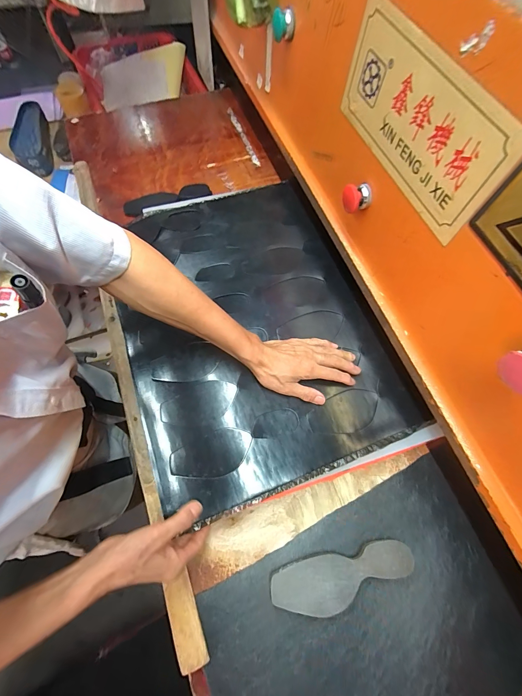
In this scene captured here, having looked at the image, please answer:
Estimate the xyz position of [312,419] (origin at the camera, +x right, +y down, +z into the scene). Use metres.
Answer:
(0.081, 0.114, 0.483)

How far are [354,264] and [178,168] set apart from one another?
1.756ft

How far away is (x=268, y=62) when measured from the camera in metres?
0.603

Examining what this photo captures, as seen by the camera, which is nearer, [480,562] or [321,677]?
[321,677]

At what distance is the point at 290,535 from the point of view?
0.460m

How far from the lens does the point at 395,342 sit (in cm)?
47.6

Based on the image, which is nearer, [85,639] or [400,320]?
[400,320]

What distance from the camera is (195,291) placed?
0.417m

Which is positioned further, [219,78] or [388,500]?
[219,78]

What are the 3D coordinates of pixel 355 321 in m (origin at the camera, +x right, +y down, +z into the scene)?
(0.170, -0.047, 0.555)

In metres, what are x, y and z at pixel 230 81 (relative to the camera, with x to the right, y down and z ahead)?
(-0.086, -0.763, 0.892)

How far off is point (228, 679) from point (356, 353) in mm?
488

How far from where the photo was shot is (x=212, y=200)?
0.663 metres

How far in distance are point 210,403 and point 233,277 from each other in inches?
9.53

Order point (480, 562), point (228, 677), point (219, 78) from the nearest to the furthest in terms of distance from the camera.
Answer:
point (228, 677)
point (480, 562)
point (219, 78)

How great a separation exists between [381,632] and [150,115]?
122.5 cm

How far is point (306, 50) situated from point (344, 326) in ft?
1.479

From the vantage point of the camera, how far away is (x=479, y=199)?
0.991 ft

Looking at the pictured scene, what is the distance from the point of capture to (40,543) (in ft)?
1.359

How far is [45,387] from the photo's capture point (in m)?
0.312

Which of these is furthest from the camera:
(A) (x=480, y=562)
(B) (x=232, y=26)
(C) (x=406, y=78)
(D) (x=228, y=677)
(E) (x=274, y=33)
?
(B) (x=232, y=26)

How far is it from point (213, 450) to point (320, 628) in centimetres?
28.0

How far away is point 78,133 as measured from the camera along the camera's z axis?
0.808m
